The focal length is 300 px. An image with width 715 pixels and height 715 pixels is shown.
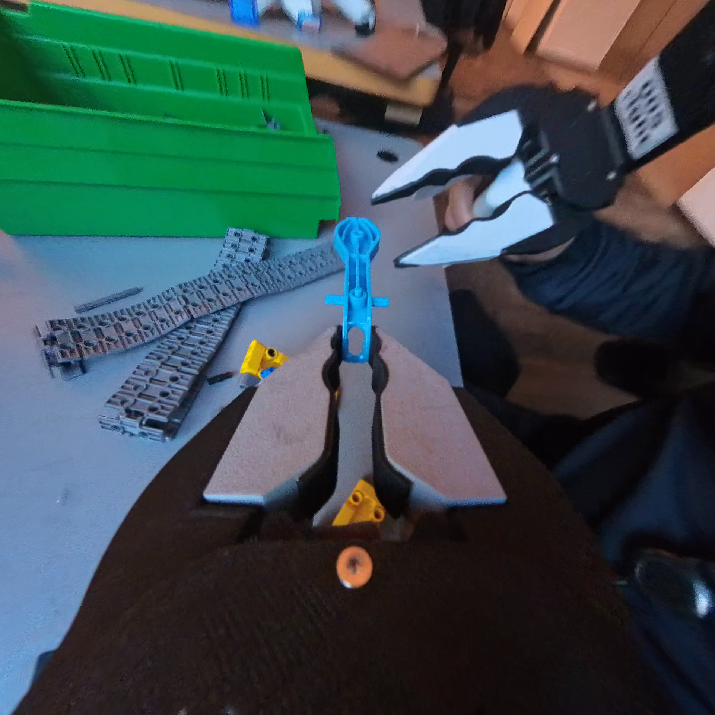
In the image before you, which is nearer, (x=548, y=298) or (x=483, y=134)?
(x=483, y=134)

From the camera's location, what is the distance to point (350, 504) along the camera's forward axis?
18.1 cm

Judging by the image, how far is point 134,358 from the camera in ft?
0.71

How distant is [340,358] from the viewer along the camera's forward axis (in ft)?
0.41

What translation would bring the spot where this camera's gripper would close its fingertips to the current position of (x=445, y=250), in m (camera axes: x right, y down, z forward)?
(0.052, -0.048, 0.025)

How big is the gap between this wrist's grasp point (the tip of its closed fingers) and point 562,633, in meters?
0.13

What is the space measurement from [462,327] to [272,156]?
52.2 cm

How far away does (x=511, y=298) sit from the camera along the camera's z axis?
1391 mm

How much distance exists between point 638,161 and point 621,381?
0.27 meters

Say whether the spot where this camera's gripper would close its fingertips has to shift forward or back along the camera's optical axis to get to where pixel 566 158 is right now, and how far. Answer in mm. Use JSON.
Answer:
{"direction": "forward", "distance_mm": 30}

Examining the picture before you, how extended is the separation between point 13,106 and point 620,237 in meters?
0.45

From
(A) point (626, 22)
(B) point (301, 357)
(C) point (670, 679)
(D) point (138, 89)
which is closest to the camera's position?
(B) point (301, 357)

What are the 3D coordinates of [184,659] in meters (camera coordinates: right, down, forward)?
(-0.023, 0.041, 0.041)

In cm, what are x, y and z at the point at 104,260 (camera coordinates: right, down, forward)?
(-21.8, -8.4, 25.8)

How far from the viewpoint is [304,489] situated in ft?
0.22

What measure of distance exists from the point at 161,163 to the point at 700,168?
396.4 cm

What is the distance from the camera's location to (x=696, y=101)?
5.59 inches

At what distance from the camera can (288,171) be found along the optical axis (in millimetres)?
251

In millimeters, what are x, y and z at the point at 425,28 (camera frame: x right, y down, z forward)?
(116, -563, 512)

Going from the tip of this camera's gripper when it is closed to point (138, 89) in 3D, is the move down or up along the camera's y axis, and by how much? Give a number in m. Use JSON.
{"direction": "up", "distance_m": 0.278}

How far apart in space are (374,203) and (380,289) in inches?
4.88

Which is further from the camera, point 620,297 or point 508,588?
point 620,297

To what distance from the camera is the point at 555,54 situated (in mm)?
3976

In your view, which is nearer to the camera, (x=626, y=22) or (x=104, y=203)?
(x=104, y=203)

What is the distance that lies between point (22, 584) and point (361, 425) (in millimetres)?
190

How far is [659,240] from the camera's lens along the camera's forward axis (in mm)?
2013

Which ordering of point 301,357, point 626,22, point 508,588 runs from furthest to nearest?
point 626,22 → point 301,357 → point 508,588
